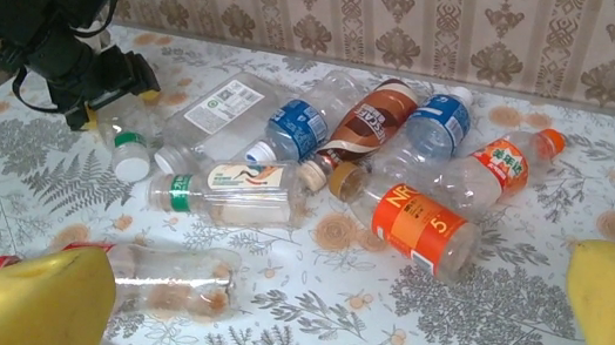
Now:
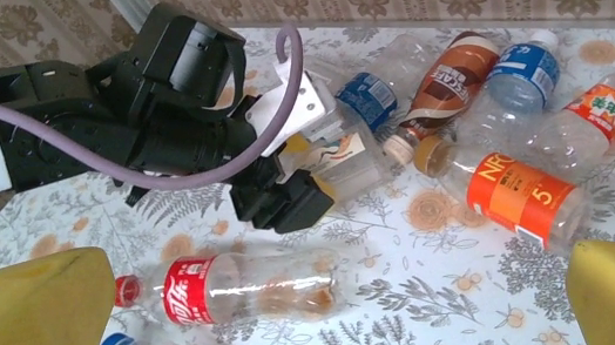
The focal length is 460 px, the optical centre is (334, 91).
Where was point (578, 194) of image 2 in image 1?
[469, 228]
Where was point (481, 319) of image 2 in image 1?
[367, 337]
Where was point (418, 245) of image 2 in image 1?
[319, 263]
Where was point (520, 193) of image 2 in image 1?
[420, 220]
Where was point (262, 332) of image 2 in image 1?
[146, 331]
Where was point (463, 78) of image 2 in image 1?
[382, 119]
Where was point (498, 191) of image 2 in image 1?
[400, 217]
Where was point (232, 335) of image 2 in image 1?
[114, 331]
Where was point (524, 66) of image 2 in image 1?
[440, 113]
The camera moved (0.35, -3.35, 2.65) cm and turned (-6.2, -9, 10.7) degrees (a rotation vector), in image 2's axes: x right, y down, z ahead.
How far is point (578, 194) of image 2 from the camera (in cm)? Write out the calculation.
Match in image 1: (469, 228)
Lens distortion: small
Corrected for the turn = (469, 228) rotated by (6.2, 9, -10.7) degrees = (567, 147)
Shift in y = 147 − 194 = -47 px
Pixels from centre = 147 − 91 = 56 px
Depth = (focal length × move down − pixels from centre × move ahead) ÷ shift = (460 × (-3.35) − 56 × 2.65) ÷ (-47) = (-1541 − 148.4) ÷ (-47) = -1689.4 ÷ (-47) = 35.9 cm
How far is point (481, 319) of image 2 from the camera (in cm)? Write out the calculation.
Match in image 1: (367, 337)
Lens distortion: small
Corrected for the turn = (367, 337) rotated by (6.2, 9, -10.7) degrees = (477, 266)
Shift in y = 266 − 319 = -53 px
Pixels from centre = 266 − 91 = 175 px
Depth = (focal length × move down − pixels from centre × move ahead) ÷ shift = (460 × (-3.35) − 175 × 2.65) ÷ (-53) = (-1541 − 463.75) ÷ (-53) = -2004.75 ÷ (-53) = 37.8 cm
